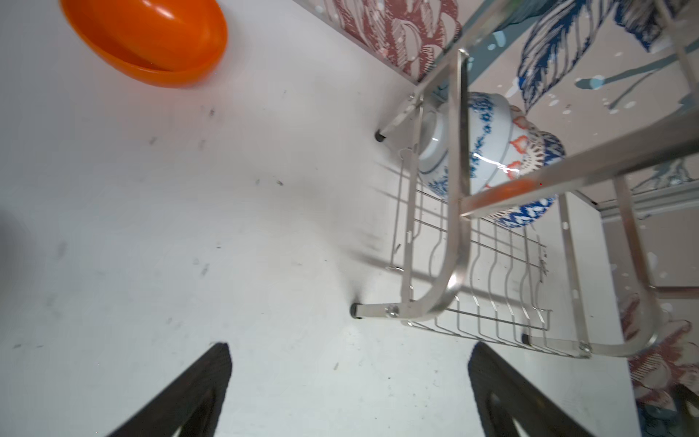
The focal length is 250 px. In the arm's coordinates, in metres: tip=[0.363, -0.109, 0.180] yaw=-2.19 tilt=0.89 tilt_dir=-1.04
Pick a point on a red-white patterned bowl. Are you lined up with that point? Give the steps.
Red-white patterned bowl: pixel (530, 151)
Going straight down, the gripper lands at: (266, 322)
Offset right in the picture ≈ 0.220 m
Offset up in the picture ≈ 0.153 m
Picture right, in the arm's axes = (cos(yaw), sin(yaw)) = (cos(-2.19), sin(-2.19)) = (-0.580, -0.814)
Picture up, in the arm's axes = (-sin(yaw), cos(yaw)) = (0.814, -0.580)
Move = offset right × picture right + offset up × picture up = 0.220 × (-0.580, -0.814) + 0.153 × (0.814, -0.580) = (-0.003, -0.268) m
Target = tip + move = (0.363, -0.109) + (-0.003, -0.268) = (0.360, -0.377) m
Distance to move = √((-0.003)² + (-0.268)²) = 0.268 m
Lined up (within 0.02 m)? 0.268 ≥ 0.02, so no
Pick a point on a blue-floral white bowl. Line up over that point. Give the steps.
Blue-floral white bowl: pixel (481, 144)
Going straight down, the gripper lands at: (266, 322)
Offset right in the picture ≈ 0.152 m
Offset up in the picture ≈ 0.145 m
Picture right, in the arm's axes = (cos(yaw), sin(yaw)) = (cos(-2.19), sin(-2.19)) = (-0.580, -0.814)
Picture up, in the arm's axes = (-sin(yaw), cos(yaw)) = (0.814, -0.580)
Move = offset right × picture right + offset up × picture up = 0.152 × (-0.580, -0.814) + 0.145 × (0.814, -0.580) = (0.030, -0.208) m
Target = tip + move = (0.363, -0.109) + (0.030, -0.208) = (0.393, -0.317) m
Distance to move = √(0.030² + (-0.208)²) = 0.210 m
Already lined up (within 0.02 m)? 0.210 ≥ 0.02, so no
